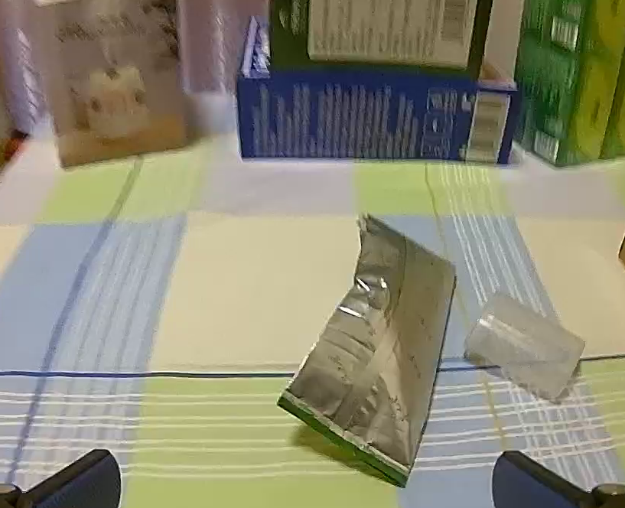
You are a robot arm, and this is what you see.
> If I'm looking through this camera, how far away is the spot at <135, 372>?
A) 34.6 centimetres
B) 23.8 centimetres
A
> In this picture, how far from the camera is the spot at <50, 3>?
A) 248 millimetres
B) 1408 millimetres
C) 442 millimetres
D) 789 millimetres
C
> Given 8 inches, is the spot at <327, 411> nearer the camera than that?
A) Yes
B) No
B
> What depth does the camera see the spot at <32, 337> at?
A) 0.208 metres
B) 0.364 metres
B
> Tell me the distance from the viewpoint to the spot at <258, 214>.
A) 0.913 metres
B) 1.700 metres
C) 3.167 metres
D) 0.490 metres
D
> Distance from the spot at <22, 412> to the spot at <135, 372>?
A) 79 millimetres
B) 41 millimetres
A
